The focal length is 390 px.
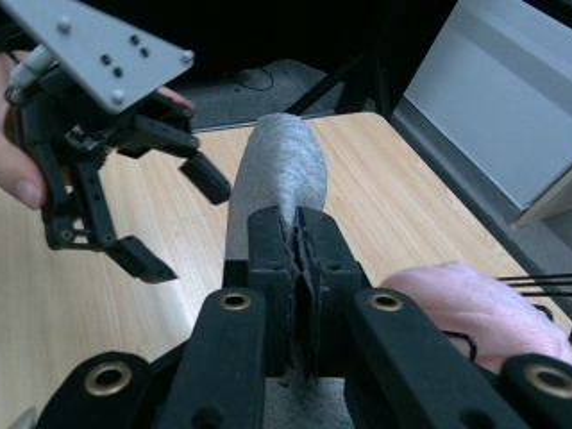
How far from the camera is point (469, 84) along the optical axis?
59.72 inches

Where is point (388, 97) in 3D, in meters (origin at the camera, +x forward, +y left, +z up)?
(1.537, -0.394, 0.454)

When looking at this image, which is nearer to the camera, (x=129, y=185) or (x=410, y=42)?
(x=129, y=185)

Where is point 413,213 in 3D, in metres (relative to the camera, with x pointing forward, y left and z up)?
(0.539, -0.171, 0.001)

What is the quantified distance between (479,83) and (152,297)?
1499mm

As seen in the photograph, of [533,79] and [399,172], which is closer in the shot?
[399,172]

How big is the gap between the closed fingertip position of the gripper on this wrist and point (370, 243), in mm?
387

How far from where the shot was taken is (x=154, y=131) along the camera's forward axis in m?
0.24

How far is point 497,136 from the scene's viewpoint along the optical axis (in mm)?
1469

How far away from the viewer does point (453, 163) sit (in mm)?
1642

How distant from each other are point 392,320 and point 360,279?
0.01 metres

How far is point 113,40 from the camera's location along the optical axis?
179mm

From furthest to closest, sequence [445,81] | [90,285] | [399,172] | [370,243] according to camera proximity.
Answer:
[445,81] > [399,172] > [370,243] > [90,285]

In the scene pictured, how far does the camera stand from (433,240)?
514 mm

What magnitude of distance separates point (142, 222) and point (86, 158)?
0.745 ft

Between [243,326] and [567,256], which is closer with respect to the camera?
[243,326]

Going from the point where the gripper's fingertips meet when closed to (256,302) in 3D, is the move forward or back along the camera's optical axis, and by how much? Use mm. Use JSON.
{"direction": "back", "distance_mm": 43}

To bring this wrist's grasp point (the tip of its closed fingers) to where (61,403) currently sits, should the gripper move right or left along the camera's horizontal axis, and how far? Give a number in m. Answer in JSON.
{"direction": "left", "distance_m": 0.029}

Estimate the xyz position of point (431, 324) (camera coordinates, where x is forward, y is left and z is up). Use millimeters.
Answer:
(67, -24, -19)

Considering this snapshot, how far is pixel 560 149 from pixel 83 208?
1.49m

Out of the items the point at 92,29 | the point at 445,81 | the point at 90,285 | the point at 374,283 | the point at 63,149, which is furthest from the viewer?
the point at 445,81

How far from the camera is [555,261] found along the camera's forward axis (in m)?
1.41

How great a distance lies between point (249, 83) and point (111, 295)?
5.068ft

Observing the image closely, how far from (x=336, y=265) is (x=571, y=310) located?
1.50 meters

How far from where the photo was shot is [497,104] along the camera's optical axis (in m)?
1.44

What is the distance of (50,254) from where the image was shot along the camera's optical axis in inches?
14.73

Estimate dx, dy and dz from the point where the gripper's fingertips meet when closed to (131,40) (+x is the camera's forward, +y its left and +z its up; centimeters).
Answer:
(7.6, 7.7, 9.6)
